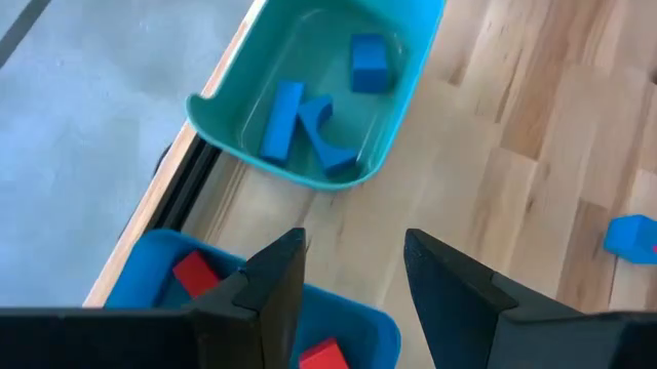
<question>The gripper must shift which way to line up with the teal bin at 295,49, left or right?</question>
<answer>Left.</answer>
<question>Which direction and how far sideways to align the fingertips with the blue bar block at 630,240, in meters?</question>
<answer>Right by 0.230 meters.</answer>
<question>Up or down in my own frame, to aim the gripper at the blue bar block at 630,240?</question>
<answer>Down.</answer>
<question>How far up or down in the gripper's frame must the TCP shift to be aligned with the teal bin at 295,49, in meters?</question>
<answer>Up by 0.072 meters.</answer>
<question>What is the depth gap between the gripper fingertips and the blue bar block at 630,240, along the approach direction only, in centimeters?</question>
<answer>13.9 centimeters.</answer>
